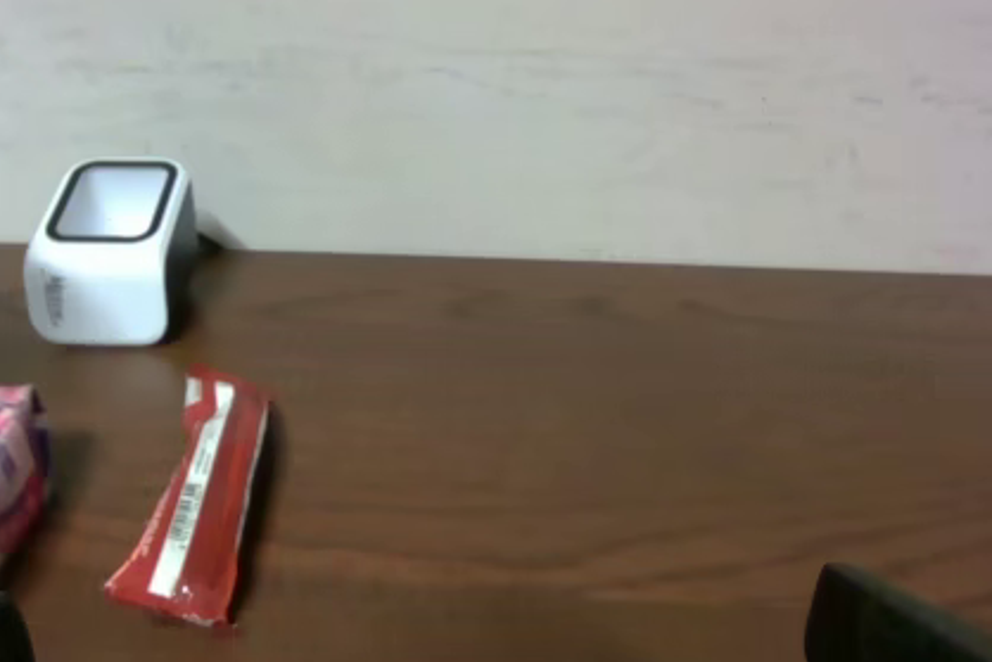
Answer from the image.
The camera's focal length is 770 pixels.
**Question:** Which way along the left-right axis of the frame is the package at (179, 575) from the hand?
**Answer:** left

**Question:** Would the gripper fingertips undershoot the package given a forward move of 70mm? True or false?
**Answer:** true

